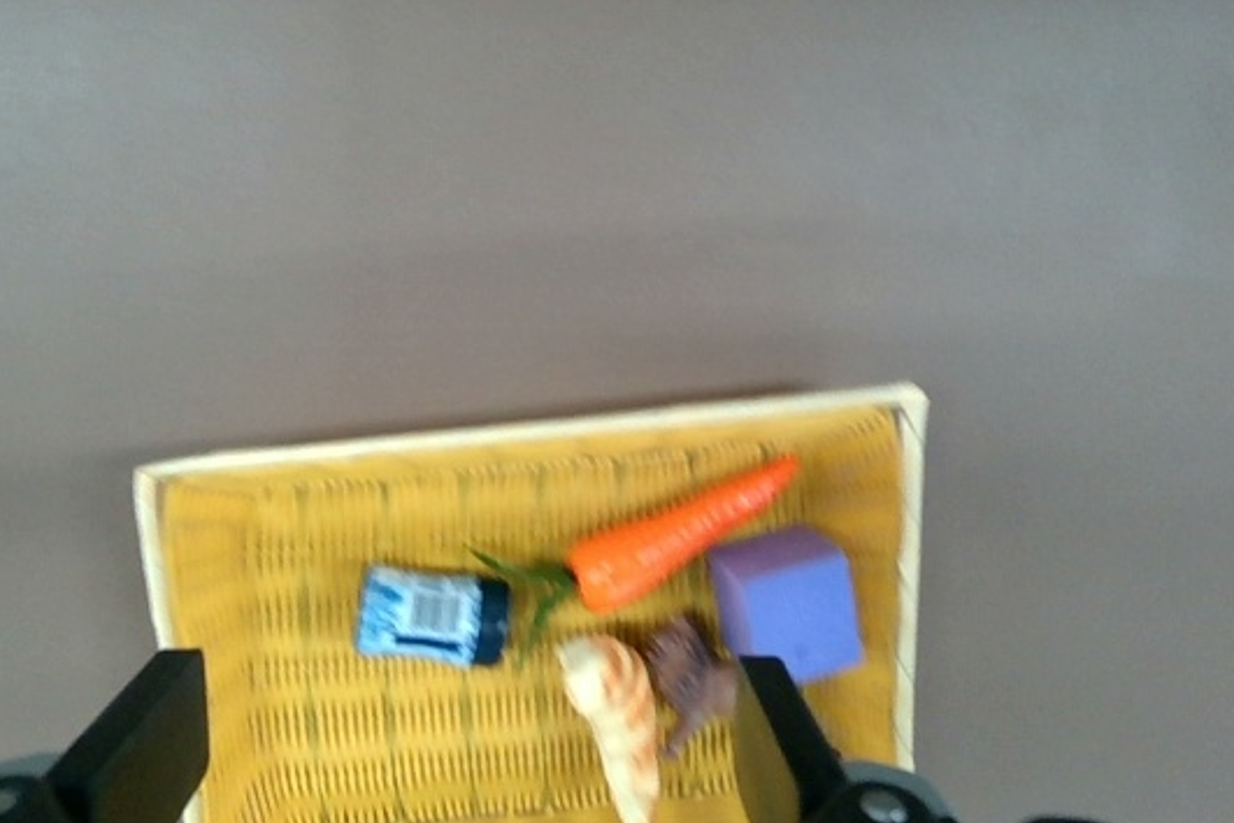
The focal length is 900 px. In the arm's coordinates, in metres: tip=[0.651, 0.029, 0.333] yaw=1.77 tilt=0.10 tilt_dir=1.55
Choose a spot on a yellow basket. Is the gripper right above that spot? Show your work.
Yellow basket: pixel (366, 775)
Spot straight below the gripper: (456, 375)
Gap right in the picture: about -0.057 m
Gap up in the picture: about -0.232 m
Picture right, in the arm's axes = (cos(yaw), sin(yaw)) = (cos(1.77), sin(1.77)) = (-0.198, 0.980)
Picture up, in the arm's axes = (-sin(yaw), cos(yaw)) = (-0.980, -0.198)
Move = gap right * picture right + gap up * picture up = -0.057 * (-0.198, 0.980) + (-0.232) * (-0.980, -0.198) = (0.239, -0.010) m
New position = tip + move = (0.651, 0.029) + (0.239, -0.010) = (0.890, 0.019) m
Distance to move = sqrt(0.239^2 + (-0.010)^2) = 0.239 m
Lined up (within 0.02 m)? 0.239 >= 0.02, so no
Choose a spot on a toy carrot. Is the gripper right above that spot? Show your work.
Toy carrot: pixel (614, 566)
Spot straight below the gripper: (456, 375)
Gap right in the picture: about 0.080 m
Gap up in the picture: about -0.098 m
Picture right, in the arm's axes = (cos(yaw), sin(yaw)) = (cos(1.77), sin(1.77)) = (-0.198, 0.980)
Picture up, in the arm's axes = (-sin(yaw), cos(yaw)) = (-0.980, -0.198)
Move = gap right * picture right + gap up * picture up = 0.080 * (-0.198, 0.980) + (-0.098) * (-0.980, -0.198) = (0.080, 0.098) m
New position = tip + move = (0.651, 0.029) + (0.080, 0.098) = (0.731, 0.127) m
Distance to move = sqrt(0.080^2 + 0.098^2) = 0.127 m
Lined up (within 0.02 m)? 0.127 >= 0.02, so no
